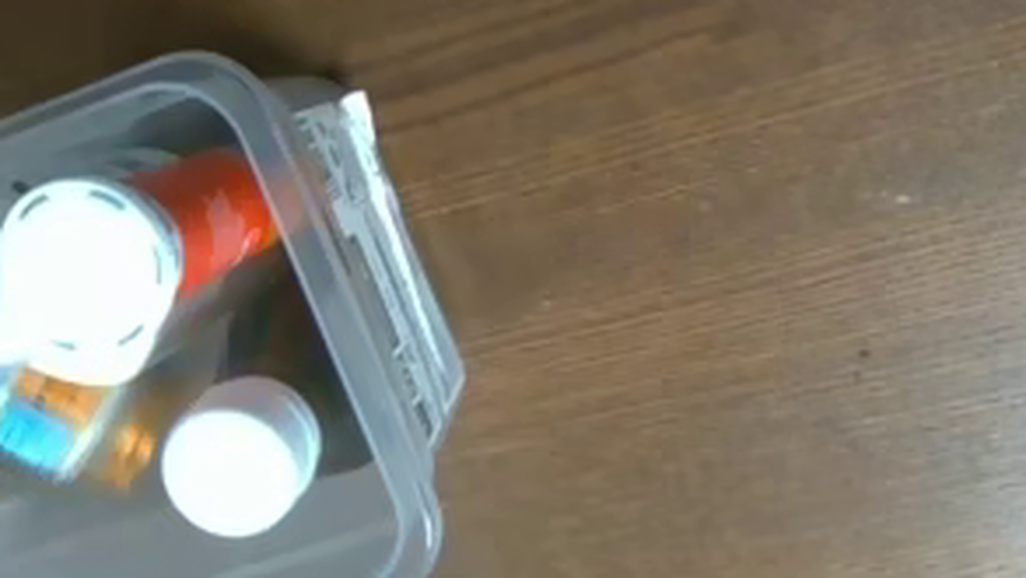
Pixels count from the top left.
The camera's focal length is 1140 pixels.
1. Quick check: width of the white cap at (243, 450)? Reply in plain English.
A gripper closing on the white cap at (243, 450) needs an opening of about 3.4 centimeters.
